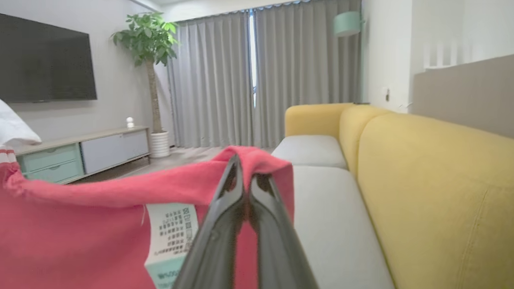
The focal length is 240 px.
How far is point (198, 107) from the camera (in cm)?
397.6
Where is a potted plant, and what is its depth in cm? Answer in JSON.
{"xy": [150, 42], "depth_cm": 310.1}
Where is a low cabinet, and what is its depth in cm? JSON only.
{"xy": [85, 156], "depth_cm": 226.4}
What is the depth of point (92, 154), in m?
2.336
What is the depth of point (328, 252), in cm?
67.3
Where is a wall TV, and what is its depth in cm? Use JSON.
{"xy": [16, 57], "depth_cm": 194.5}
